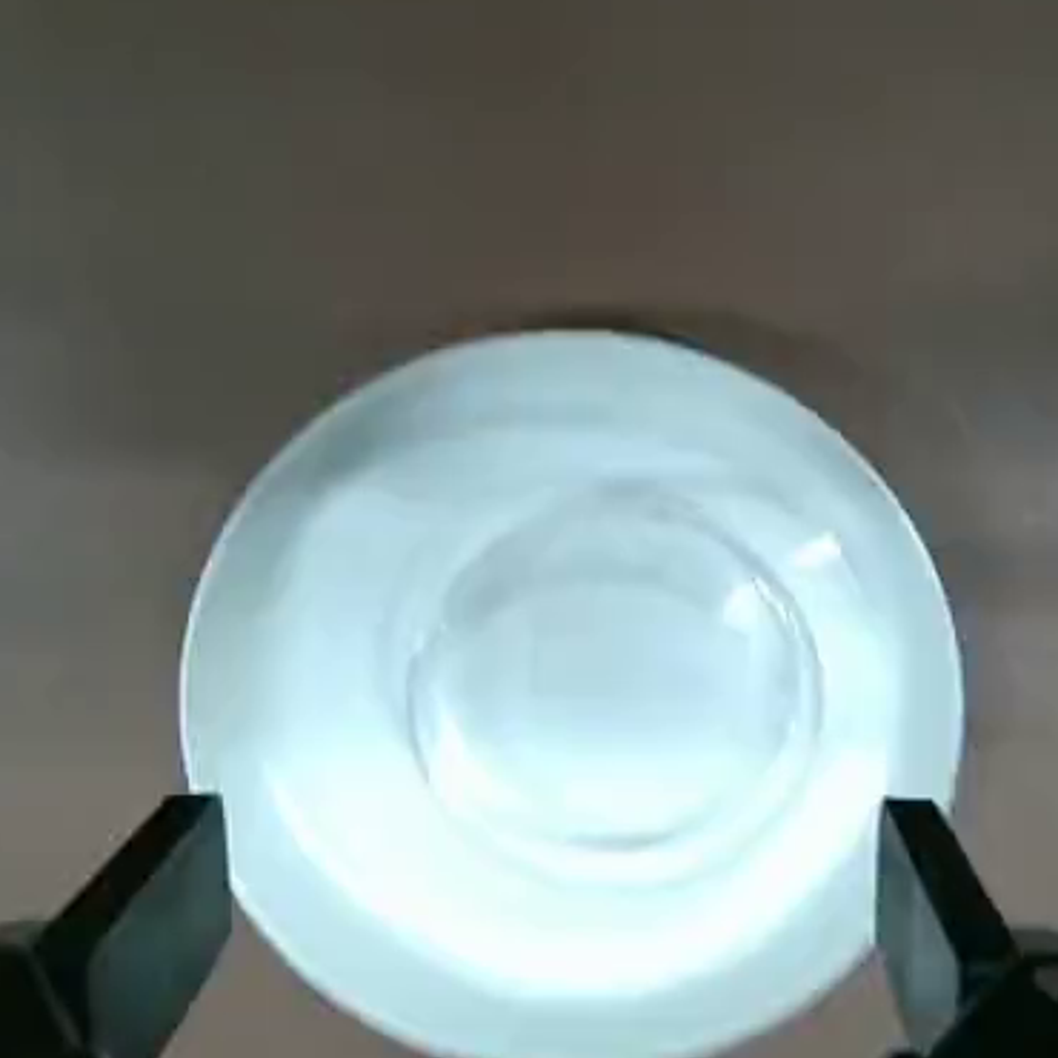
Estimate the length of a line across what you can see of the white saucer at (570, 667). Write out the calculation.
Actual size ≈ 18.7 cm
Edge pixels: (387, 1033), (742, 374)
Size in the image = √((742 − 387)² + (1033 − 374)²) = 749 px
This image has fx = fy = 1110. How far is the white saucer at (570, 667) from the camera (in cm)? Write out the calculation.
Distance from the camera = focal length × actual size ÷ size in the image = 1110 × 18.7 ÷ 749 = 27.7 cm
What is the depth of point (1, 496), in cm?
27.6
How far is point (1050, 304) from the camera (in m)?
0.270
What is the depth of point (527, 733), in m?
0.282
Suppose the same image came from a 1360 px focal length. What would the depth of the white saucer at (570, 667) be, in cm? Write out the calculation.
Distance from the camera = focal length × actual size ÷ size in the image = 1360 × 18.7 ÷ 749 = 34.0 cm
